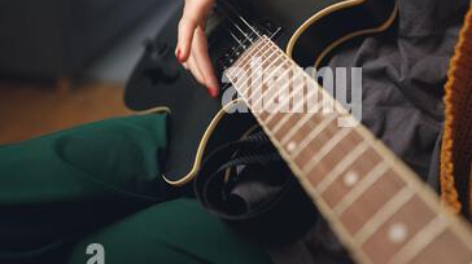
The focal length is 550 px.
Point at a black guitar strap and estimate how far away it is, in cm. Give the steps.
Location: (254, 190)
Edges: (209, 154), (305, 229)
Apparent size = sqrt((305 - 209)**2 + (229 - 154)**2) = 122 px
Physical size ~ 12.2 cm
Depth = focal length * physical size / apparent size = 550 * 12.2 / 122 = 55.0 cm
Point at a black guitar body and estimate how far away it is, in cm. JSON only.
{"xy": [278, 17], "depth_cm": 61.9}
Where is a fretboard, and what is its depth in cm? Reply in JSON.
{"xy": [352, 174], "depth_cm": 38.4}
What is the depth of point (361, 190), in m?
0.375
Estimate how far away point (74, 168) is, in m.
0.577
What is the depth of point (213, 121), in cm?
59.2
